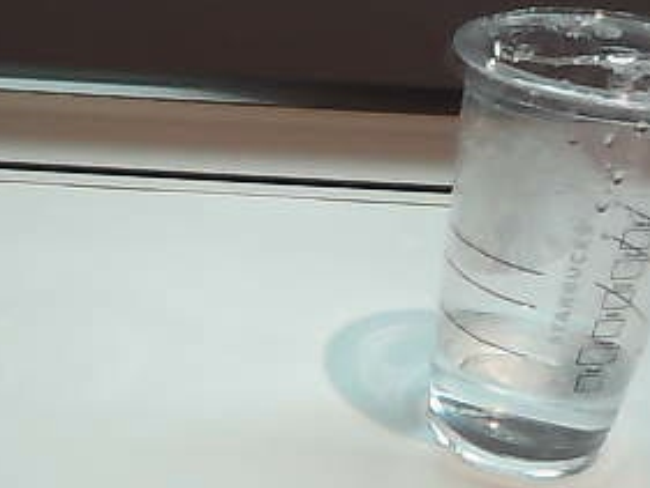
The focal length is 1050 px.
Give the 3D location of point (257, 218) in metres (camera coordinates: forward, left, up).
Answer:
(0.577, 0.037, 0.014)

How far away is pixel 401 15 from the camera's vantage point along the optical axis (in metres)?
0.702

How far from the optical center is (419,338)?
47.9cm

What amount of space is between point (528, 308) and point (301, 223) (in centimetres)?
22.8

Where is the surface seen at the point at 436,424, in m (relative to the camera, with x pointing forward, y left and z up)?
(0.412, -0.043, -0.070)

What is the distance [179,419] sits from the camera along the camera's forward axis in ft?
1.310

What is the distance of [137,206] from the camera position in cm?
57.2

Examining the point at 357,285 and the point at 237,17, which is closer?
the point at 357,285

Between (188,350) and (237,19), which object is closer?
(188,350)

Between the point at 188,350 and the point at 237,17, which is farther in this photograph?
the point at 237,17

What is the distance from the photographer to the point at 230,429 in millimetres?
397

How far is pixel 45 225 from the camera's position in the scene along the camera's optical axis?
0.537 m

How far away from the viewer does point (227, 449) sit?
387 mm

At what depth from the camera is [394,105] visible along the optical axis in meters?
0.758

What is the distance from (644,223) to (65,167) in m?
0.366

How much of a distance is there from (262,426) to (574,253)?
5.22 inches

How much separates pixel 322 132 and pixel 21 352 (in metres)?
0.329

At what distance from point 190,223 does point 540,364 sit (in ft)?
0.789

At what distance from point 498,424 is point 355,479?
0.057 meters

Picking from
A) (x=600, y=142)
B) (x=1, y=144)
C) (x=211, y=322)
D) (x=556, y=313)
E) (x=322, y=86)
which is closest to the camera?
(x=600, y=142)

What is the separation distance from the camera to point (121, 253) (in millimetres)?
520

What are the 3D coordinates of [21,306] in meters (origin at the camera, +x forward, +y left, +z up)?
(0.461, 0.136, -0.028)

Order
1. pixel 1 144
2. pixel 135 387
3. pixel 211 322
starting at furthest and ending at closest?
pixel 1 144 > pixel 211 322 > pixel 135 387
